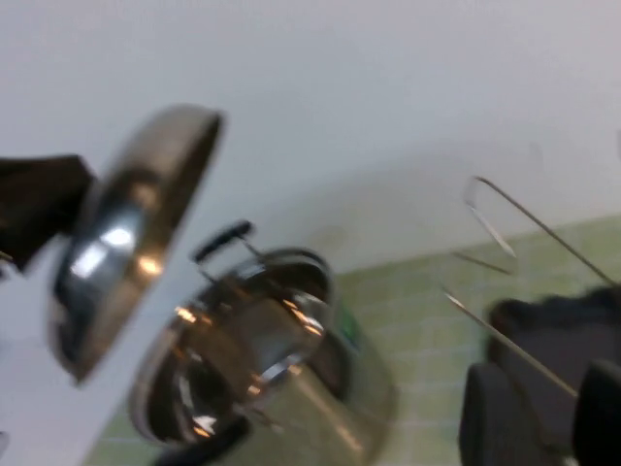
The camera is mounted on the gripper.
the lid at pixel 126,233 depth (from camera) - 33.4 cm
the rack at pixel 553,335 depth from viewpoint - 51.7 cm
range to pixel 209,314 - 64.4 cm
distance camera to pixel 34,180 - 36.9 cm
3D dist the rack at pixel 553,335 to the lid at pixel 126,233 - 37.6 cm
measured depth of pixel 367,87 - 58.9 cm
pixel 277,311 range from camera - 64.5 cm
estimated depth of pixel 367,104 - 60.2 cm
